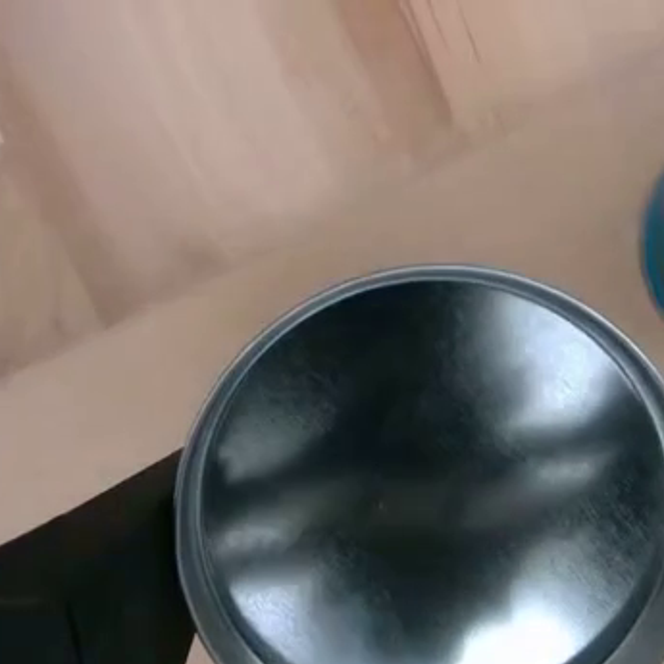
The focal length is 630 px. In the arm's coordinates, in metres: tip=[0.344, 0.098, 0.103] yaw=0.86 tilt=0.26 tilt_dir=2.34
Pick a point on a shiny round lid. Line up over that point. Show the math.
Shiny round lid: pixel (441, 516)
Going straight down, the gripper lands at: (427, 457)
Offset right in the image ≈ -0.001 m
Offset up in the image ≈ -0.002 m
Image right, in the arm's axes = (cos(yaw), sin(yaw)) = (cos(0.86), sin(0.86)) = (0.652, 0.758)
Image up, in the arm's axes = (-sin(yaw), cos(yaw)) = (-0.758, 0.652)
Move = offset right × image right + offset up × image up = -0.001 × (0.652, 0.758) + (-0.002) × (-0.758, 0.652) = (0.001, -0.002) m
Target = tip + move = (0.344, 0.098) + (0.001, -0.002) = (0.345, 0.096) m
Length of the move = √(0.001² + (-0.002)²) = 0.002 m
Lined up already (within 0.02 m)? 0.002 < 0.02, so yes
